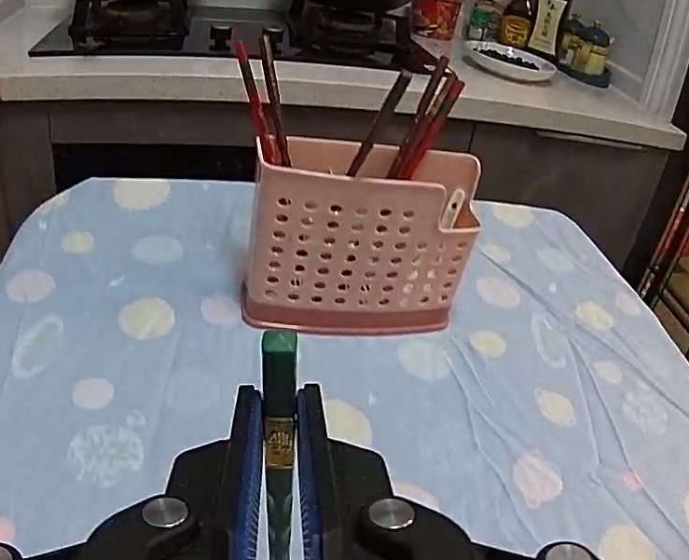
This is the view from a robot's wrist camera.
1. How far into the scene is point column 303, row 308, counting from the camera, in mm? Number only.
466
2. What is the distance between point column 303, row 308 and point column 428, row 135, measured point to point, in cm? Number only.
17.3
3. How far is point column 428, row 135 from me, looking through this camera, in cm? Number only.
45.2
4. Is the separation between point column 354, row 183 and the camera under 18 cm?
No
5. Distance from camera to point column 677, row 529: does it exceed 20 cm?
Yes
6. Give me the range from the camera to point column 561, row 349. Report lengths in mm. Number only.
517
